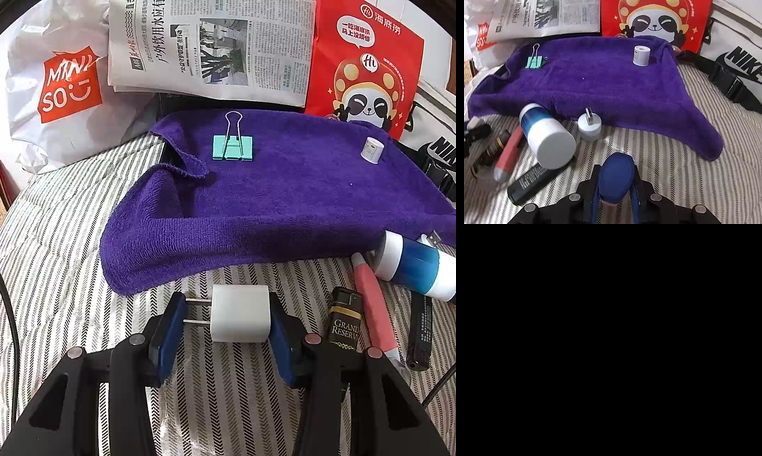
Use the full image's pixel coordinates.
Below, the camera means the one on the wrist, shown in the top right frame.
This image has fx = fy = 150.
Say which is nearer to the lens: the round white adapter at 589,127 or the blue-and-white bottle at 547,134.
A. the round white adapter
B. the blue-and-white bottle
B. the blue-and-white bottle
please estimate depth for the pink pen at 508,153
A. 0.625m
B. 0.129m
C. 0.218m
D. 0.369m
B. 0.129m
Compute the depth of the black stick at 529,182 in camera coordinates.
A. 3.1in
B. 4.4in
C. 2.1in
B. 4.4in
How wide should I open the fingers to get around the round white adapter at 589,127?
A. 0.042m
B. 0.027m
B. 0.027m
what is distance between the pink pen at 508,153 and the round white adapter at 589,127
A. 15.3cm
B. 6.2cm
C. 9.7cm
C. 9.7cm
